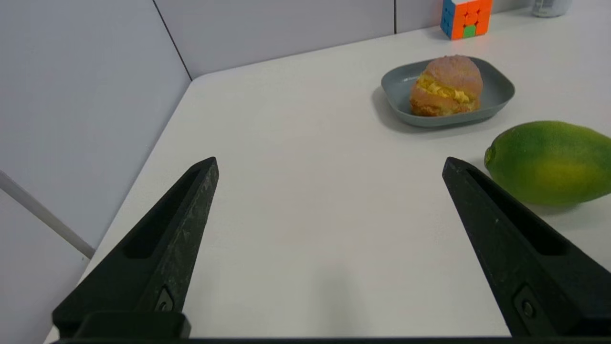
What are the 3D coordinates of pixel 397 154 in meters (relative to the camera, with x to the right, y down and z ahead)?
(0.097, -0.021, 0.321)

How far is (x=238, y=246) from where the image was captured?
276 millimetres

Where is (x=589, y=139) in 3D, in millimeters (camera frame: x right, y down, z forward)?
(190, -23, 203)

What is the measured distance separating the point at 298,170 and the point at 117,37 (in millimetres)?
308

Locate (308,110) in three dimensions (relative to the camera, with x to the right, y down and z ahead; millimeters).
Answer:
(5, -88, 424)

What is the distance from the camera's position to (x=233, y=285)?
0.248 meters

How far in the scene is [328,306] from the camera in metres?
0.219

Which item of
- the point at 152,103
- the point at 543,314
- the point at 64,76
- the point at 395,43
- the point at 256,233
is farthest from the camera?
the point at 395,43

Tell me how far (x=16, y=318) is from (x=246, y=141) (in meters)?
0.268

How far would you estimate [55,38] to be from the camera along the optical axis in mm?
305

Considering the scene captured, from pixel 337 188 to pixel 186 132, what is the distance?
26.9 centimetres

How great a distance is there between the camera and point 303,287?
23.3 centimetres

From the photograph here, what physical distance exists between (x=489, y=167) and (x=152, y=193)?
0.348 meters

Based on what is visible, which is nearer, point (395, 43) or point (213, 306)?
point (213, 306)

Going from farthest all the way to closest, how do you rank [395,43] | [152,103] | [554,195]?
[395,43] > [152,103] > [554,195]

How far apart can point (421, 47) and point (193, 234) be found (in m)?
0.512

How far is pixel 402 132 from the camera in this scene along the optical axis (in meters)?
0.347

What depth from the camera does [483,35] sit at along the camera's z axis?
48.1 centimetres

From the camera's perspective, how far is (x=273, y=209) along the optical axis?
0.985 ft

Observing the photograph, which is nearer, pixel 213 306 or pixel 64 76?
pixel 213 306

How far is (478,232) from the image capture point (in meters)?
0.098

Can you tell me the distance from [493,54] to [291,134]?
0.311 m

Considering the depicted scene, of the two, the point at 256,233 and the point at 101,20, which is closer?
the point at 256,233
